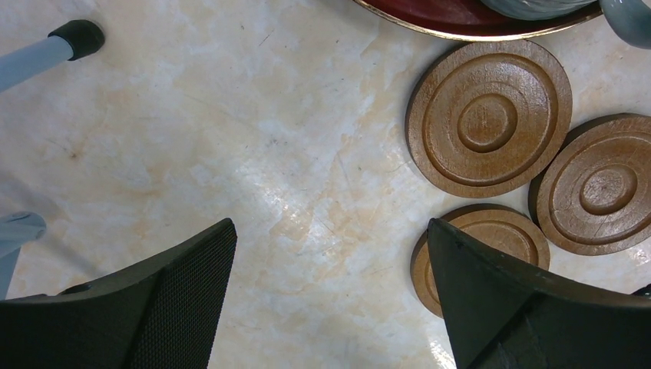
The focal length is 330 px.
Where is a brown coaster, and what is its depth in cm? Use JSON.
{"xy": [489, 111], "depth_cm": 22.6}
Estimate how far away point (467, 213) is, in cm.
24.9
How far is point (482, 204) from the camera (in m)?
0.25
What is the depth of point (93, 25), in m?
0.21
